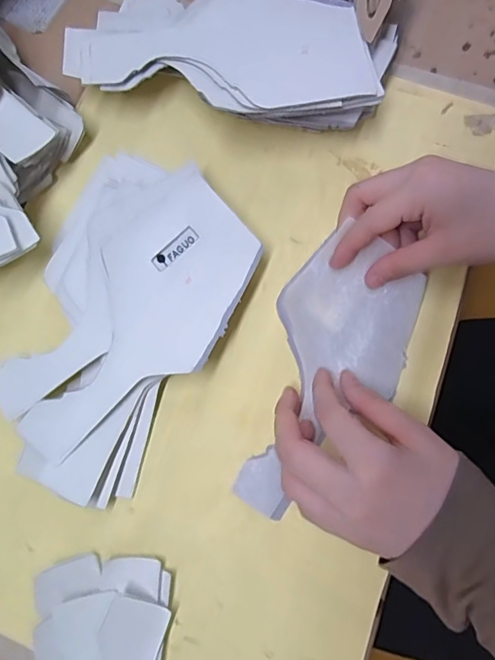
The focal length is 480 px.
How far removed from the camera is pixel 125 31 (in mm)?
313

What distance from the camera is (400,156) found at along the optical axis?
33.8 centimetres

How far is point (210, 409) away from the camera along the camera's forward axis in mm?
331

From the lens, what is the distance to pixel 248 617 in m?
0.33

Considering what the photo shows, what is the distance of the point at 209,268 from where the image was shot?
313 millimetres

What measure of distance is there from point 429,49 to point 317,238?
0.18 meters

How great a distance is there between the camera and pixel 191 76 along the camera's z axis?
304mm

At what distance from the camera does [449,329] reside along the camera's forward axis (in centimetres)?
32.4

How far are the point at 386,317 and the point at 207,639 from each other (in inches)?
8.88

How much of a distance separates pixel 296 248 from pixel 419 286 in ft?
0.29

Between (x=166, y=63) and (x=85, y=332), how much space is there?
0.19 m

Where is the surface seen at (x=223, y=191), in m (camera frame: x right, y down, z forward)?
(-0.017, -0.103, 0.337)

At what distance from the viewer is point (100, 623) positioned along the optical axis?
1.032 feet

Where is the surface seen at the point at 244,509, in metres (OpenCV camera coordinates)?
(-0.001, 0.110, 0.327)

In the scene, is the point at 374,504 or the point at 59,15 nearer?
the point at 374,504

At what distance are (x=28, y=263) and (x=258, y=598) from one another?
0.867ft

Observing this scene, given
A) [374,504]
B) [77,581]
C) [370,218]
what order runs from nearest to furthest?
[374,504] → [370,218] → [77,581]

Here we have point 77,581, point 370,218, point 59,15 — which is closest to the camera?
point 370,218

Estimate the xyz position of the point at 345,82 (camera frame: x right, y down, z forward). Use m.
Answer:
(0.066, -0.166, 0.293)

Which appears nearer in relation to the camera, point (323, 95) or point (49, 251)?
point (323, 95)

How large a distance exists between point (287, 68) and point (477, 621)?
0.33 meters

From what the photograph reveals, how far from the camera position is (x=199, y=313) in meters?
0.31

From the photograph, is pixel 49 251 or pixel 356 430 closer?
pixel 356 430
